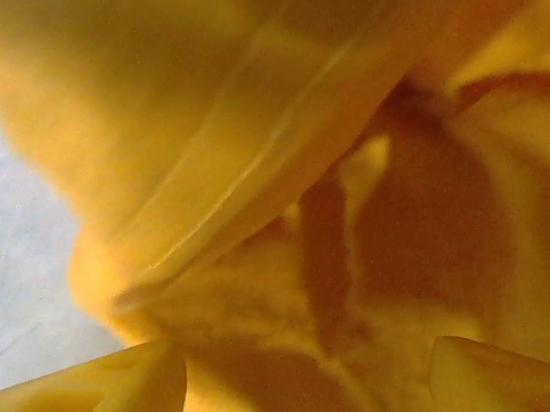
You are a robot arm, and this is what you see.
Point [226, 323] is how far from the camera?
Answer: 14.6 centimeters.
Point [142, 321] is how far from the camera?
Answer: 14.8 centimeters.
Point [120, 379] is how far from the camera?
Answer: 7.6 centimeters.
Point [23, 169] is how far from the camera?
Answer: 18.3 centimeters.
Point [327, 303] is how far from the camera?
Answer: 14.7 centimeters.
Point [279, 378] is how far from the camera?
Answer: 13.8 centimeters.
Estimate depth: point [95, 279].
Answer: 15.6 centimeters.
